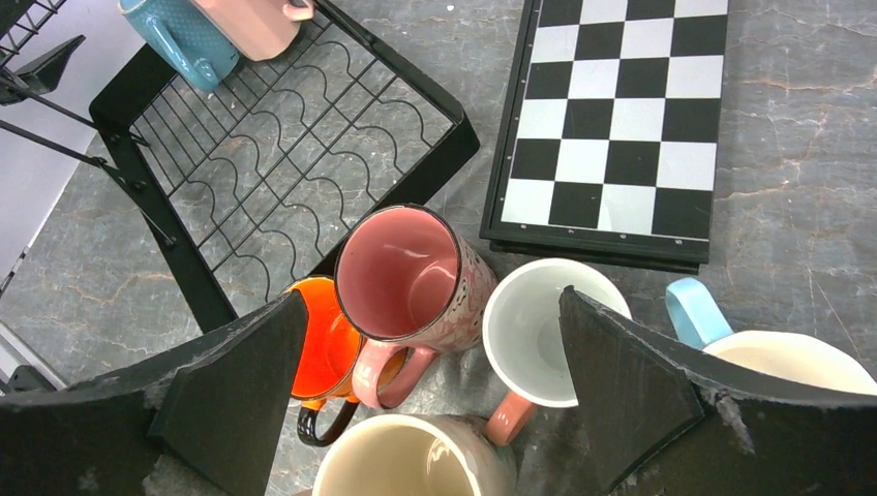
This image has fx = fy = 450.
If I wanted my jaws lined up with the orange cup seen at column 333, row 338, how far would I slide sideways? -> Left 3.3 inches
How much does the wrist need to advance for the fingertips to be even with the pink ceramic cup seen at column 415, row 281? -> ~5.0 inches
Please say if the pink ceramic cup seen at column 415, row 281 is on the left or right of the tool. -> Left
